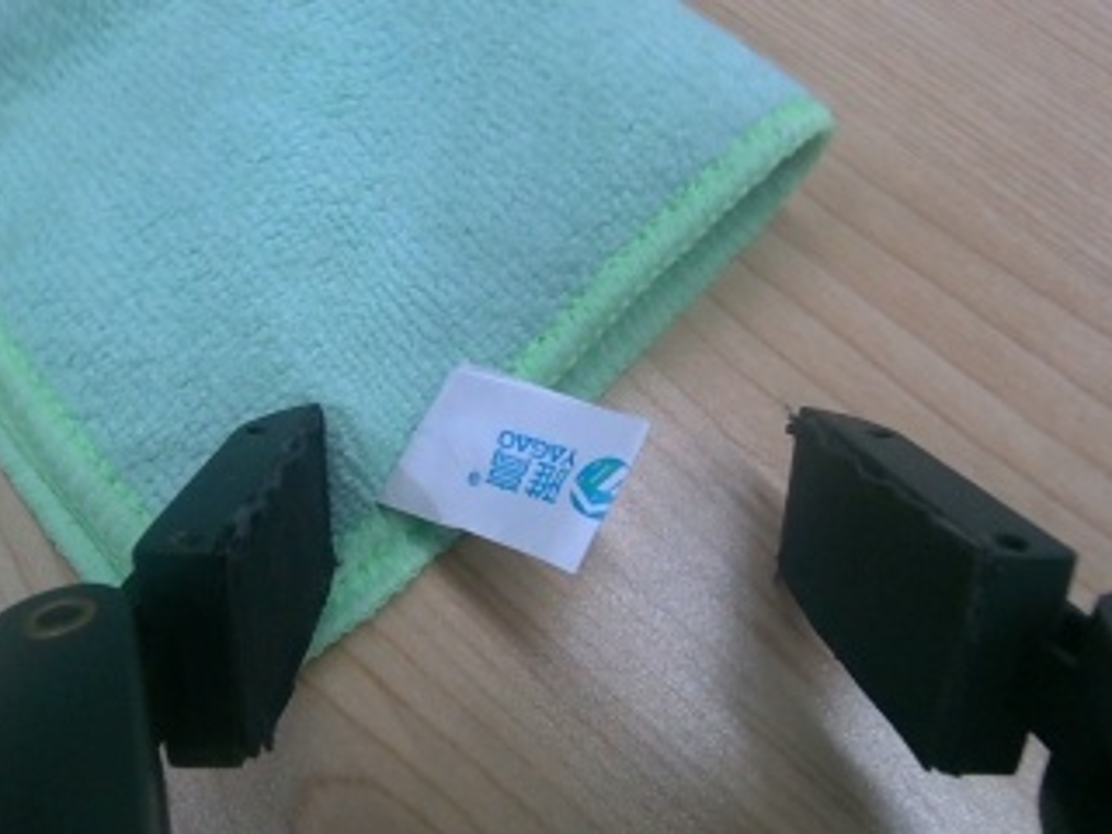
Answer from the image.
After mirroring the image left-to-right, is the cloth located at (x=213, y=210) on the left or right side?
right
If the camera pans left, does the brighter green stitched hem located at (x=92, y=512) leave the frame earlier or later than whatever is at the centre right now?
later
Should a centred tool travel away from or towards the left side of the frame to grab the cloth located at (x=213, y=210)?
towards
